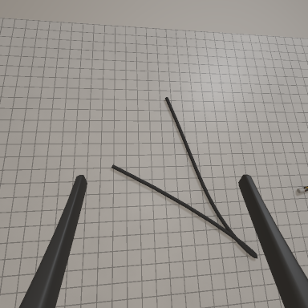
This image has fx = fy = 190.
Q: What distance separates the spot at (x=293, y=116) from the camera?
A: 39.5 cm
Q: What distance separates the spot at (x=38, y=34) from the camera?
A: 37.8 cm
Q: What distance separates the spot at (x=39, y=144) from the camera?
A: 32.3 cm
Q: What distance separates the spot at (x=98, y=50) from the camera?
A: 38.4 cm
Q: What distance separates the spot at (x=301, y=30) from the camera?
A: 143.0 cm
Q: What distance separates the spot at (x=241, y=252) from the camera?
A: 31.4 cm
